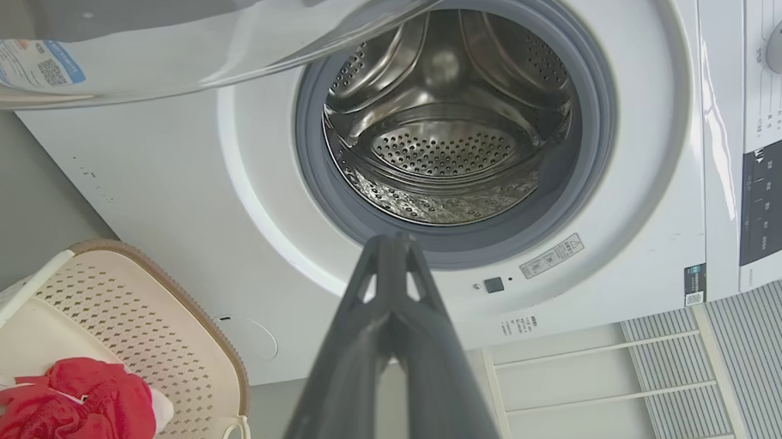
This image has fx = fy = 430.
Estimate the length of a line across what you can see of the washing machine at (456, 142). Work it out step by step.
Actual size: about 70.8 cm
Edges: (94, 207), (699, 99)
Size in pixels = sqrt((699 - 94)^2 + (207 - 99)^2) = 615 px
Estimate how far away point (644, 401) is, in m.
1.685
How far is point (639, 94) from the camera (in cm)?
41.6
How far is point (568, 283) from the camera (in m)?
0.542
